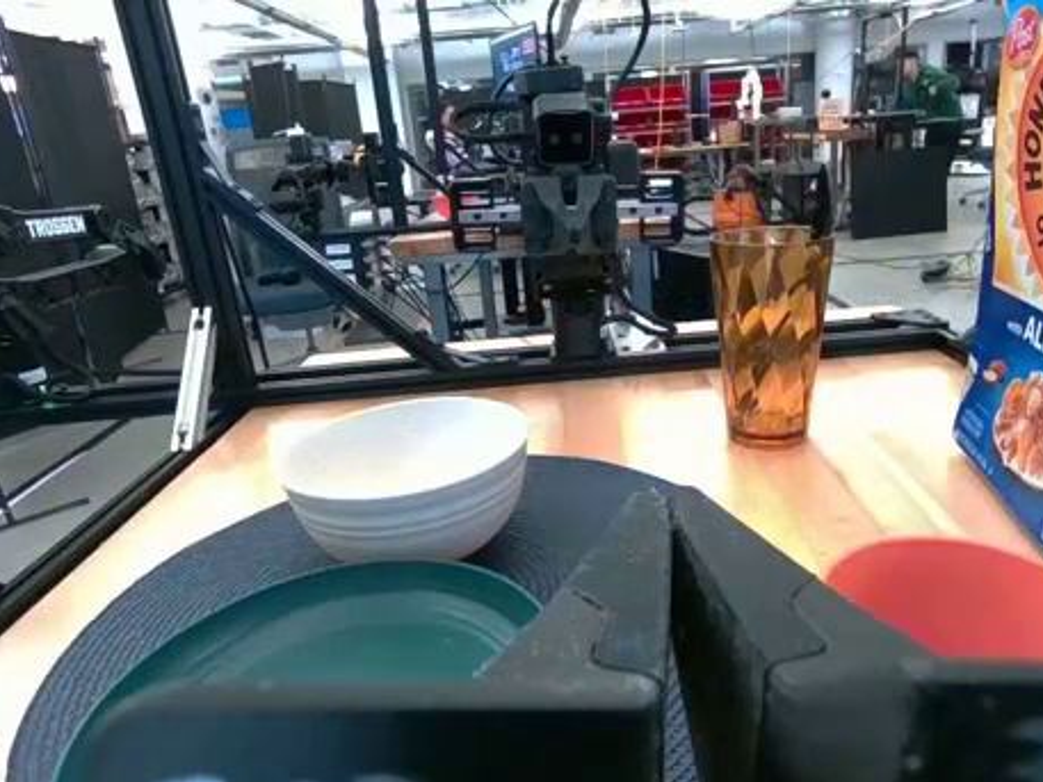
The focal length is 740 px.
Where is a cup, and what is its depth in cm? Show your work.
Location: (772, 261)
Opposite edges: (772, 226), (772, 445)
Size in pixels = 445 - 226 = 219 px
Physical size ≈ 16.4 cm
Distance = focal length * physical size / size in pixels = 740 * 16.4 / 219 = 55.4 cm
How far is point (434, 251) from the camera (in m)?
2.101
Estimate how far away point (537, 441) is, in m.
0.628
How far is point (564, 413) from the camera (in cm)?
68.3
